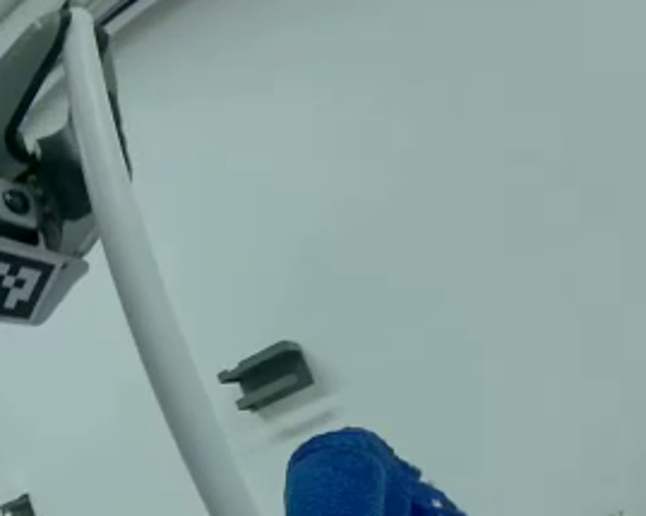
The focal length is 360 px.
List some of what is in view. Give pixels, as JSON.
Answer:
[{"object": "bunched blue cloth", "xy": [342, 483]}]

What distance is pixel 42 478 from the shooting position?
0.897 meters

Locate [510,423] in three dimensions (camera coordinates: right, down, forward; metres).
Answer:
(0.386, 0.319, 0.627)

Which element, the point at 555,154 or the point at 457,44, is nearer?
the point at 555,154

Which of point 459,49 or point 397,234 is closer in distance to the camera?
point 397,234

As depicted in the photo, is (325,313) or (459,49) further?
(459,49)

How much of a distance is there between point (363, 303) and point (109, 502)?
927 millimetres

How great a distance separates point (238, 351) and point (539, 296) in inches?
26.95

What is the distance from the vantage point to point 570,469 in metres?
0.562

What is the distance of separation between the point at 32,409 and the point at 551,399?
5.034 feet

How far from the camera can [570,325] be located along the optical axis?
65.6cm

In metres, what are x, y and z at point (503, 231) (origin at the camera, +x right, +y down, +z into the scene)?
(0.385, -0.072, 0.755)

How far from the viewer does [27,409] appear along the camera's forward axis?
0.991 metres

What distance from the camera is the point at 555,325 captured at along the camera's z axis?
0.664 m

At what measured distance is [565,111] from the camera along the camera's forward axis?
0.807 meters

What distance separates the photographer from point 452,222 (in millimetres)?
790

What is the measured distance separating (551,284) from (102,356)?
118.0 centimetres

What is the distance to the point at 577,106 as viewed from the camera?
0.804 m
